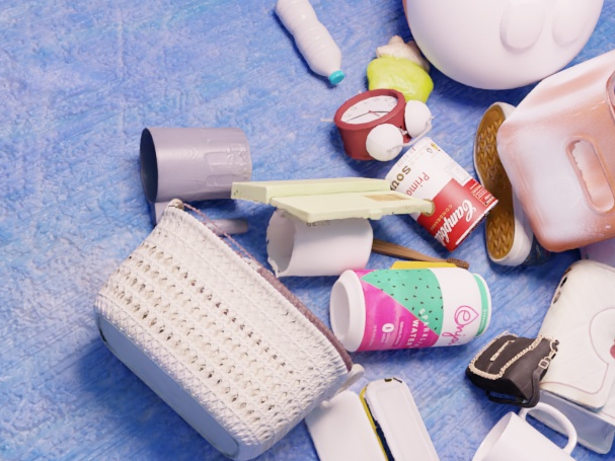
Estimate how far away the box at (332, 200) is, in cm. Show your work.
Edge pixels: (231, 187), (433, 209)
True size ≈ 22.3 cm
Apparent size = √((433 − 231)² + (209 − 187)²) = 203 px
Focal length ≈ 930 px
Distance = focal length × true size ÷ apparent size = 930 × 22.3 ÷ 203 = 102.2 cm
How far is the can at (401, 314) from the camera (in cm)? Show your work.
Edge pixels: (330, 312), (492, 303)
True size ≈ 18.0 cm
Apparent size = √((492 − 330)² + (312 − 303)²) = 162 px
Distance = focal length × true size ÷ apparent size = 930 × 18.0 ÷ 162 = 103.3 cm
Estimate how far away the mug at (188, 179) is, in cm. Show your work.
Edge pixels: (140, 174), (251, 174)
True size ≈ 12.3 cm
Apparent size = 251 − 140 = 111 px
Distance = focal length × true size ÷ apparent size = 930 × 12.3 ÷ 111 = 103.1 cm
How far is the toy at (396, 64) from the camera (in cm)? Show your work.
Edge pixels: (367, 67), (433, 83)
True size ≈ 9.0 cm
Apparent size = √((433 − 367)² + (83 − 67)²) = 68 px
Distance = focal length × true size ÷ apparent size = 930 × 9.0 ÷ 68 = 123.1 cm
